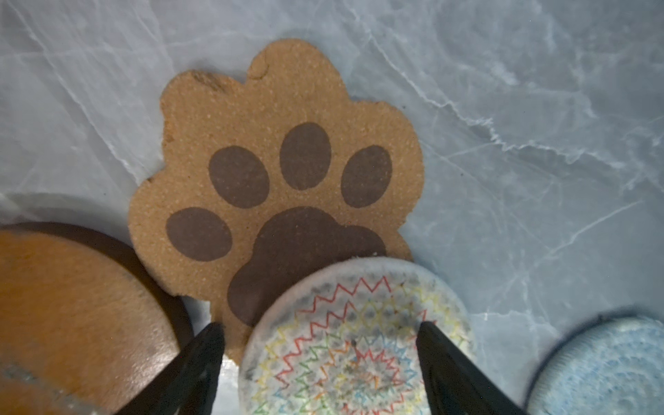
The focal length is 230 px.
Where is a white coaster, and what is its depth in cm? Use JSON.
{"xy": [330, 355], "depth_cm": 9.6}
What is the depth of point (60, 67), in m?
0.086
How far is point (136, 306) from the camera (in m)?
0.089
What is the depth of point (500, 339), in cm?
11.9
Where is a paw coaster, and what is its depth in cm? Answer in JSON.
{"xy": [287, 187], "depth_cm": 9.4}
